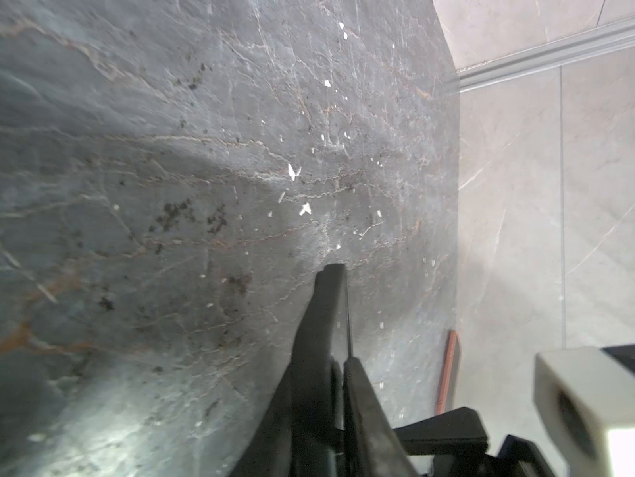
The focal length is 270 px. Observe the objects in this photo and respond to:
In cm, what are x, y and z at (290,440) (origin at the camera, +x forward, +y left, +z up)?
(6.6, 0.6, -4.5)

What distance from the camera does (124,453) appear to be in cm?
10.1

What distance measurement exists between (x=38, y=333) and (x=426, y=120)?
0.429m

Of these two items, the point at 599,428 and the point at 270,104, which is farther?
the point at 270,104

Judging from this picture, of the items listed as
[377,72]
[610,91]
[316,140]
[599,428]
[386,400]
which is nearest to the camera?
[599,428]

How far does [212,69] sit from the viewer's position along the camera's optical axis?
0.400 ft

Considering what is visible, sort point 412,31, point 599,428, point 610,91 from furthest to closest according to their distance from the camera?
1. point 610,91
2. point 412,31
3. point 599,428

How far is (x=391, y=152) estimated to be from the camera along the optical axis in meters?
0.283

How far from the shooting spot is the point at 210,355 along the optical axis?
0.415ft

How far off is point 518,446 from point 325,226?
6.27 inches

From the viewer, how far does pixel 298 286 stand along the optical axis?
0.565 ft

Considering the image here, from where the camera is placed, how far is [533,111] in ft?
1.779

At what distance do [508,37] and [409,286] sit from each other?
0.526 m

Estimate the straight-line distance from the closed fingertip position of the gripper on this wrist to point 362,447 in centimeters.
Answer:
4.1

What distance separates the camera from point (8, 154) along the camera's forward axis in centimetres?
7.6

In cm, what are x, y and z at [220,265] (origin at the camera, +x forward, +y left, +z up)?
(12.8, 4.6, -1.2)

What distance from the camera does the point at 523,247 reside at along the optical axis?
54.5 centimetres

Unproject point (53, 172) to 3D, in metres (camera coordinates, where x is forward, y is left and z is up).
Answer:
(0.083, 0.081, 0.019)

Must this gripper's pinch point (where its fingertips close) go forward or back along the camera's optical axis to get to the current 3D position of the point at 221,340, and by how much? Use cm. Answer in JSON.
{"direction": "forward", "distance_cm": 3.4}

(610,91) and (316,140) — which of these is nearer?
(316,140)

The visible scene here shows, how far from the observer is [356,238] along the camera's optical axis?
0.748 ft

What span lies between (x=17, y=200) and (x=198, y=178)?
0.054m

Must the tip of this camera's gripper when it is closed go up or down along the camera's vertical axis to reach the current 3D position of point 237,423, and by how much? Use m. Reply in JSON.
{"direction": "down", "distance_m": 0.040}

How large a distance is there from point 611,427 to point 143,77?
0.188m

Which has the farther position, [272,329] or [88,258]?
[272,329]

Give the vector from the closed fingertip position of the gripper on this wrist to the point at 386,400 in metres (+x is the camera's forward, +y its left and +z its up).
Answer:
(0.188, -0.071, -0.110)
